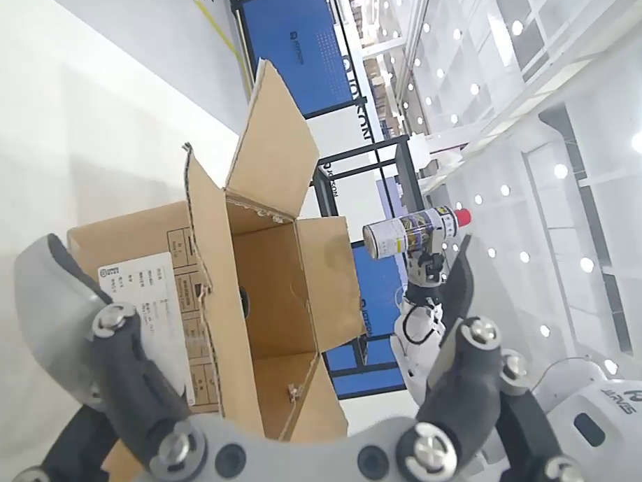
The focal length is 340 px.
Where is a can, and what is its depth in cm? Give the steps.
Position in the image: (409, 233)
Edges: (413, 212), (422, 248)
Span in the image = √((422 − 413)² + (248 − 212)²) = 37 px
Actual span ≈ 6.5 cm
Distance = focal length × actual span ÷ span in the image = 340 × 6.5 ÷ 37 = 59.7 cm
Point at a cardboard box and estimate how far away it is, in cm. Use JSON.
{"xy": [300, 266], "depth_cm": 54.5}
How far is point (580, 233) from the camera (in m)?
4.507
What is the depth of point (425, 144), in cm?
536.1
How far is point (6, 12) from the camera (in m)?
0.281
